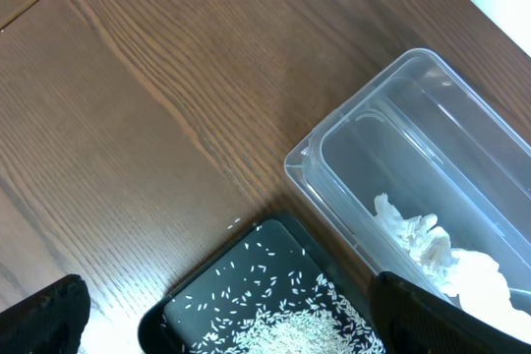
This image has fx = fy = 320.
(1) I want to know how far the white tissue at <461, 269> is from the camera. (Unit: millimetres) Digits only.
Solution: 297
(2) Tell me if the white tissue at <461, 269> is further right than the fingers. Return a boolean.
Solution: True
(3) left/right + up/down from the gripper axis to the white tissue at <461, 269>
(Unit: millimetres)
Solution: 222 to the right and 136 down
